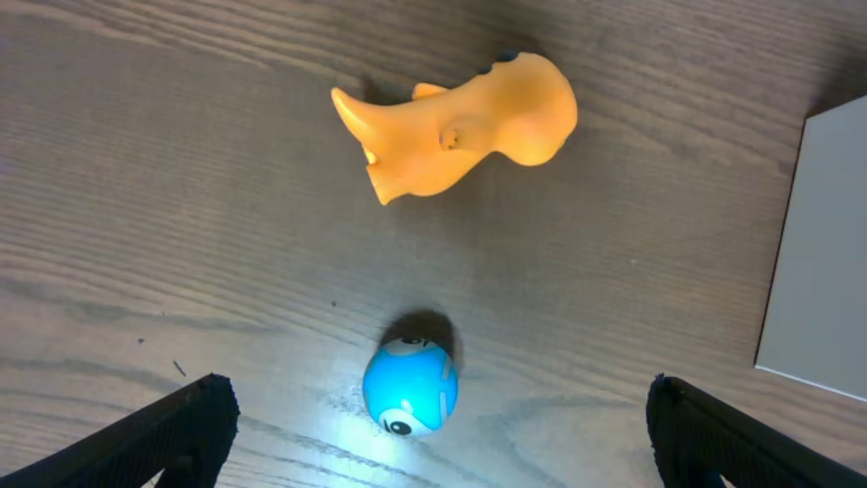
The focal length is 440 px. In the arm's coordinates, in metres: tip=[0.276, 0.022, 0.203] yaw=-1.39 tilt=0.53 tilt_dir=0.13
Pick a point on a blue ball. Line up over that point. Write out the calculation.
Blue ball: at (411, 374)
Spot straight below the gripper: (425, 316)
Error right in the picture ~ -0.008 m
Error up in the picture ~ -0.029 m
Picture right, in the arm's axes = (cos(yaw), sin(yaw)) = (cos(-1.39), sin(-1.39)) = (0.180, -0.984)
Picture up, in the arm's axes = (-sin(yaw), cos(yaw)) = (0.984, 0.180)
Move = error right * picture right + error up * picture up = -0.008 * (0.180, -0.984) + (-0.029) * (0.984, 0.180) = (-0.030, 0.003) m
New position = tip + move = (0.276, 0.022) + (-0.030, 0.003) = (0.246, 0.025) m
Distance to move = sqrt((-0.030)**2 + 0.003**2) = 0.030 m
Lined up already (within 0.02 m)? 0.030 >= 0.02, so no
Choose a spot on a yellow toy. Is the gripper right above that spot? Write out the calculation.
Yellow toy: at (428, 136)
Spot straight below the gripper: (425, 316)
Error right in the picture ~ 0.000 m
Error up in the picture ~ 0.108 m
Picture right, in the arm's axes = (cos(yaw), sin(yaw)) = (cos(-1.39), sin(-1.39)) = (0.180, -0.984)
Picture up, in the arm's axes = (-sin(yaw), cos(yaw)) = (0.984, 0.180)
Move = error right * picture right + error up * picture up = 0.000 * (0.180, -0.984) + 0.108 * (0.984, 0.180) = (0.106, 0.019) m
New position = tip + move = (0.276, 0.022) + (0.106, 0.019) = (0.382, 0.041) m
Distance to move = sqrt(0.106**2 + 0.019**2) = 0.108 m
Lined up (within 0.02 m)? 0.108 >= 0.02, so no
